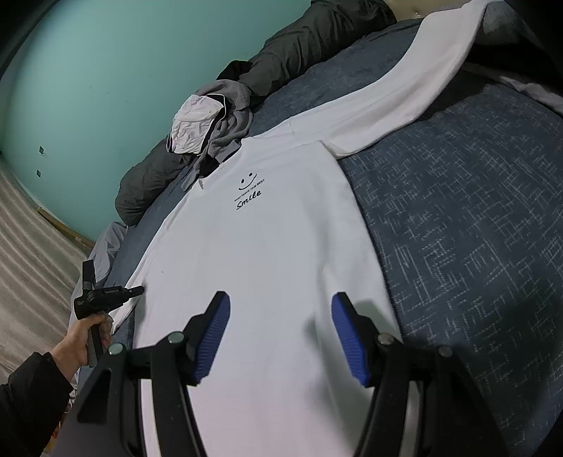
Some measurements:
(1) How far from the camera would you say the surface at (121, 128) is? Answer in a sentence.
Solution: The surface at (121, 128) sits about 94.1 cm away.
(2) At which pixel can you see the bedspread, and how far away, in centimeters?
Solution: (457, 227), 11.1 cm
